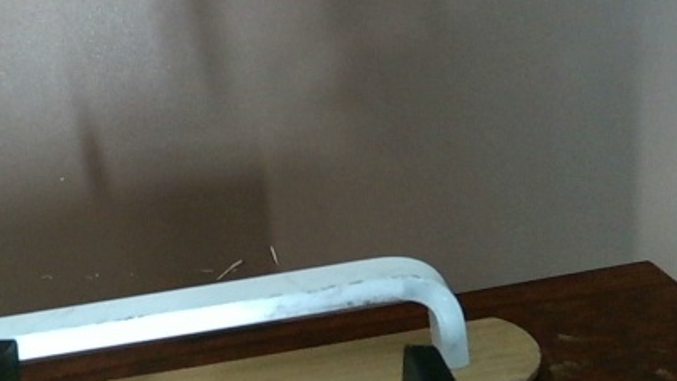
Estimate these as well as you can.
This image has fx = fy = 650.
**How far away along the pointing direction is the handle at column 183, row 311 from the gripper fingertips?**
0.6 cm

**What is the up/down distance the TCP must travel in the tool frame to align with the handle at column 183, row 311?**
1.0 cm up

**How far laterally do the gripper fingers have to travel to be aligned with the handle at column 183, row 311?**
0.8 cm to the left

